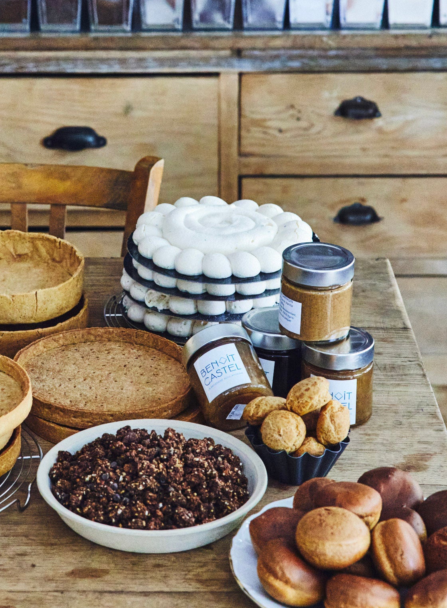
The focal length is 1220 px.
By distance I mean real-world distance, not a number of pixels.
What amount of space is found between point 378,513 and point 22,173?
107 cm

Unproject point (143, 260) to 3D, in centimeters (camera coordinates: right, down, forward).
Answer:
(-11, -6, 159)

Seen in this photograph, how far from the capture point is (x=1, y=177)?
1994 mm

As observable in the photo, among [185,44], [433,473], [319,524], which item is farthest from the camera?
[185,44]

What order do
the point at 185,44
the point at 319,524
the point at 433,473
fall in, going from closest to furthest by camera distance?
the point at 319,524 → the point at 433,473 → the point at 185,44

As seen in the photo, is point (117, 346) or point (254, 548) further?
point (117, 346)

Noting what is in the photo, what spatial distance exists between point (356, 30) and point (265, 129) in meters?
0.29

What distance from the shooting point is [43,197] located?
2004mm

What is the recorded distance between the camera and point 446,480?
133 centimetres

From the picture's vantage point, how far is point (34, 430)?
140 cm

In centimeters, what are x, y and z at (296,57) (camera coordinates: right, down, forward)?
(16, -53, 260)

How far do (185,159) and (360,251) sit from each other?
0.44 m

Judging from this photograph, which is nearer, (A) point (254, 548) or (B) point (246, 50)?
(A) point (254, 548)

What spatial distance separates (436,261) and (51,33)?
99 centimetres

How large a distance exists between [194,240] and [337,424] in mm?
402

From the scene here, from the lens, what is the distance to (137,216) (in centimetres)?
198

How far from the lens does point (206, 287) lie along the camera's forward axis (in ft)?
5.07

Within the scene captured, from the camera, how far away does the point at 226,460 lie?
128 cm

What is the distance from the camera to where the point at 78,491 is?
1.23 m

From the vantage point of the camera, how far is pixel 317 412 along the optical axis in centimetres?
129

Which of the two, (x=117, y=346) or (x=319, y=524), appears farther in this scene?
(x=117, y=346)

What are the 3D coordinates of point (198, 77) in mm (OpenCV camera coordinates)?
(-53, -488, 2606)

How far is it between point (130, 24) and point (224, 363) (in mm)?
1407
